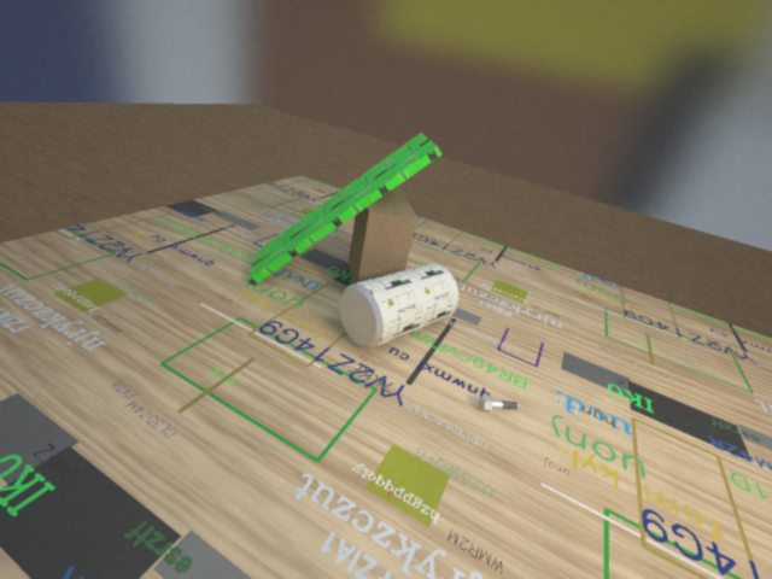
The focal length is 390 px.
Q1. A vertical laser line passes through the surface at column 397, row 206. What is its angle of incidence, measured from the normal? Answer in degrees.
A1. approximately 0°

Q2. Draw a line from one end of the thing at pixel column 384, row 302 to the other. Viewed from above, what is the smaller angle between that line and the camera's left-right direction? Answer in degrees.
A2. approximately 41°

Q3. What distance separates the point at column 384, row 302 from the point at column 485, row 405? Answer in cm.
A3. approximately 12.9 centimeters

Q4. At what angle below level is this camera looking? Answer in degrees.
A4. approximately 30°

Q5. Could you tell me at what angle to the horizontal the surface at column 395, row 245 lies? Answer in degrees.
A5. approximately 90°

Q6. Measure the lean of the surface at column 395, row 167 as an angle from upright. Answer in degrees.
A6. approximately 46°

